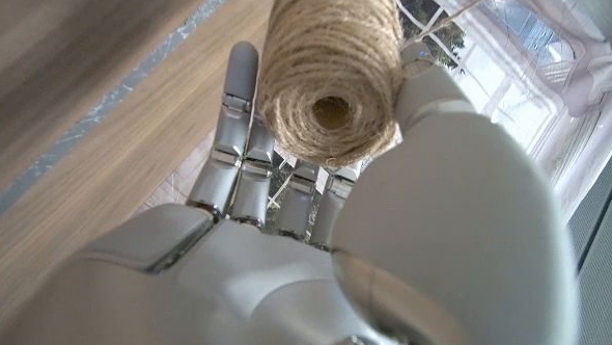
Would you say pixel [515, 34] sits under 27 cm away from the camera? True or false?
False
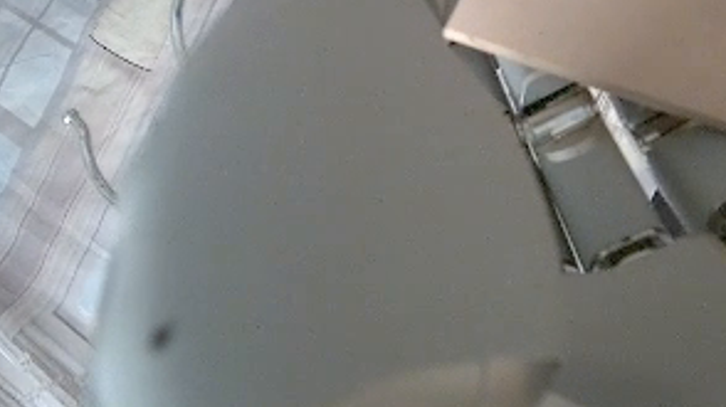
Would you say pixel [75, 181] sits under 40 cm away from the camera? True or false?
False
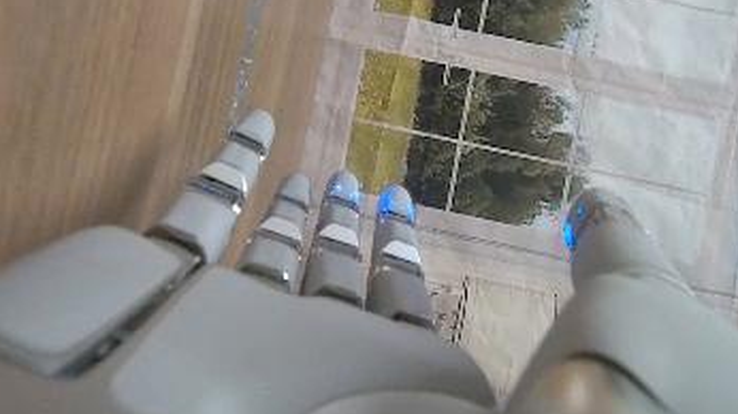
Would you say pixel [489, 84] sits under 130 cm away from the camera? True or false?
True
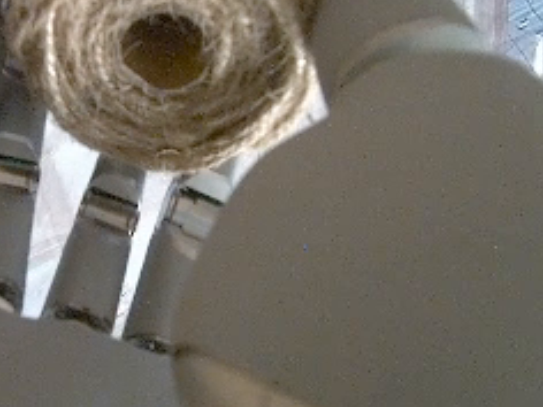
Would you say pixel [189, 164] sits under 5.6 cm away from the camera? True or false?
False
